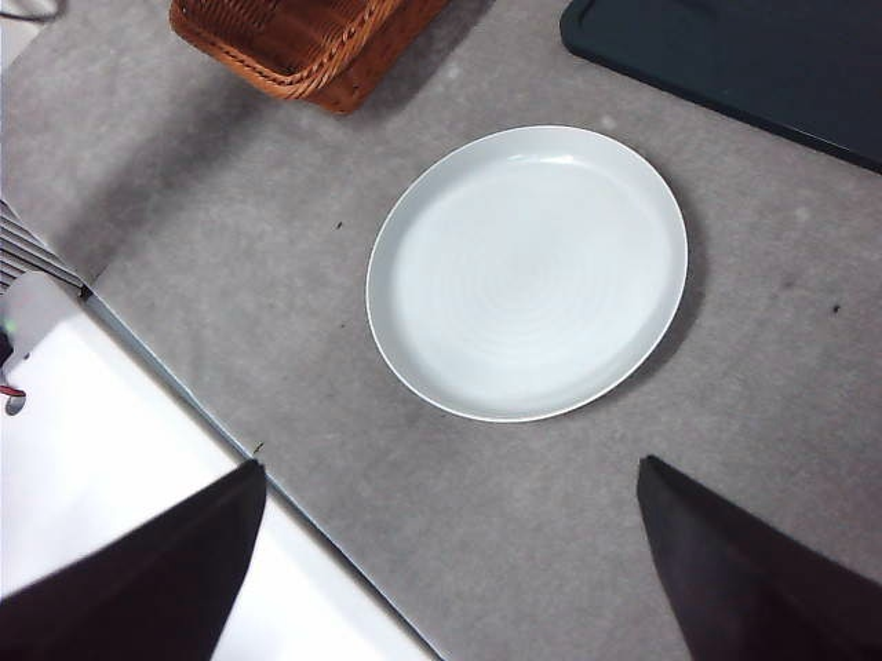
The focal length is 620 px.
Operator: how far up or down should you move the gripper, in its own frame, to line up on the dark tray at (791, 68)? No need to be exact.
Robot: Up by 8 cm
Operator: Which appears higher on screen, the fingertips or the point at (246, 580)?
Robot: The fingertips
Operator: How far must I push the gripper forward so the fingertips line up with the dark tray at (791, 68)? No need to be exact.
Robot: Roughly 28 cm
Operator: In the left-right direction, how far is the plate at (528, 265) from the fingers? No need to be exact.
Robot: Right by 4 cm
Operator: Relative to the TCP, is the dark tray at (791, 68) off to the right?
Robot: Yes
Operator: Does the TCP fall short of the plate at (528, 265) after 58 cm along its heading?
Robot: No
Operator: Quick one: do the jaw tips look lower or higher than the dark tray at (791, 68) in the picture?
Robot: Lower
